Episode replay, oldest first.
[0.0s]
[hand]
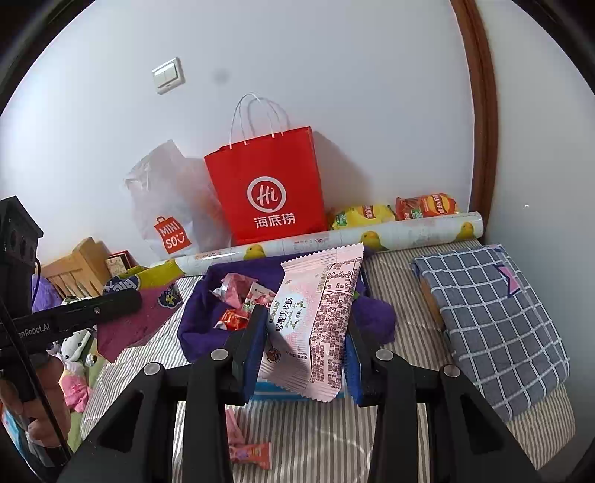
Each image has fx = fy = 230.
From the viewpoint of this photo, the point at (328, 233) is 0.48m away.
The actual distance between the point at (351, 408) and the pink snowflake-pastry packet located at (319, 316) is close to 0.23m.
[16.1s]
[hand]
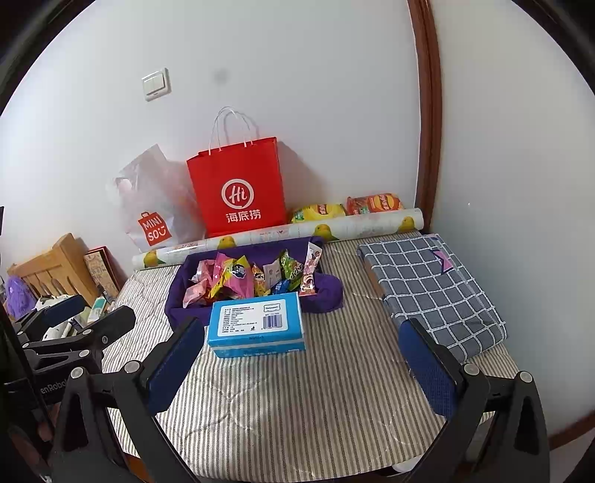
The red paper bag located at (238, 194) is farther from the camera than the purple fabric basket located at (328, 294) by 0.14m.
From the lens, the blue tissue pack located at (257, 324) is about 0.34m away.
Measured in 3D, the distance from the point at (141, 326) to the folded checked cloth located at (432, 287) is 0.64m.
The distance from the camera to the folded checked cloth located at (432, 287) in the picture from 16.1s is 0.41m.
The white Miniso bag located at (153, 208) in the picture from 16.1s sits 0.51m from the camera.
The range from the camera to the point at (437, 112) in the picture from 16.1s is 0.50m.
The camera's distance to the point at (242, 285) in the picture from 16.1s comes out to 0.41m.
